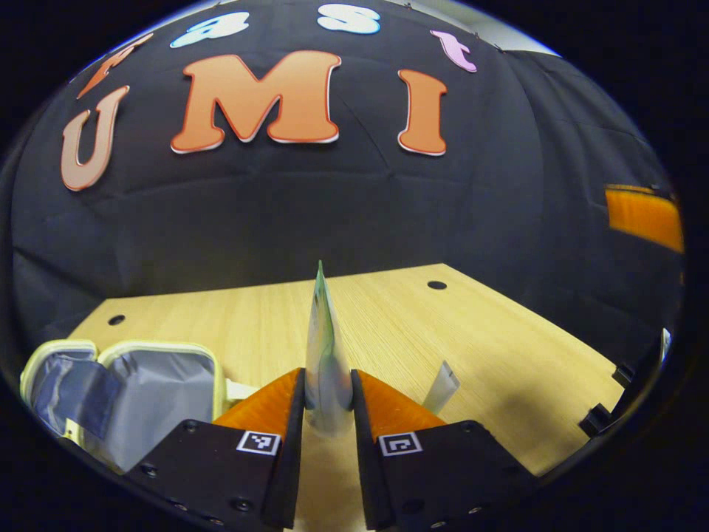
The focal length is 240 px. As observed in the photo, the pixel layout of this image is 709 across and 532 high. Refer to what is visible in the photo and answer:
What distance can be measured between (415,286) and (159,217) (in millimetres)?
209

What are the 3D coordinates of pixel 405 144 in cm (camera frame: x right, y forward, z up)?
(4.3, 16.2, 10.9)

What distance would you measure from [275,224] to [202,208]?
5.5 centimetres

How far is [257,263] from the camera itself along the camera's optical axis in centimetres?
17.4

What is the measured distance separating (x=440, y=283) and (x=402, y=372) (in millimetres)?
115

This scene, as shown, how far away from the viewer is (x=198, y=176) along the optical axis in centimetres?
12.1

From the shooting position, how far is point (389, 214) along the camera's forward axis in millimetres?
190

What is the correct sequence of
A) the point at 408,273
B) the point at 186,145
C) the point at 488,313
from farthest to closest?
the point at 408,273 → the point at 488,313 → the point at 186,145

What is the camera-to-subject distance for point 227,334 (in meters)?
0.125

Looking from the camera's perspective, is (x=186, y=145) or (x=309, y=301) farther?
(x=309, y=301)

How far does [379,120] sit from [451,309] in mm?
167

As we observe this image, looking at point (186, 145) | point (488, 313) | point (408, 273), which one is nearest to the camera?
point (186, 145)

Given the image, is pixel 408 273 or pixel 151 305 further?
pixel 408 273

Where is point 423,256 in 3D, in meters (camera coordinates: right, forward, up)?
(0.069, 0.228, 0.010)

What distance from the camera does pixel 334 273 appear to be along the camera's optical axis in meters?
0.204

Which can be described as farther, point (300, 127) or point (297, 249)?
point (297, 249)

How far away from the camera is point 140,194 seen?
0.106 meters

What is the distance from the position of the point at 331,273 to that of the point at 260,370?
0.386 ft

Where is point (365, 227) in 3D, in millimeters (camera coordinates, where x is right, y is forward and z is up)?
(9, 189, 35)

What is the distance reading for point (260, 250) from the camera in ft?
0.553

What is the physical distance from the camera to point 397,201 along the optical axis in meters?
0.186

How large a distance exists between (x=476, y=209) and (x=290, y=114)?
201 mm

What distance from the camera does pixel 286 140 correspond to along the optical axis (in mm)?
131
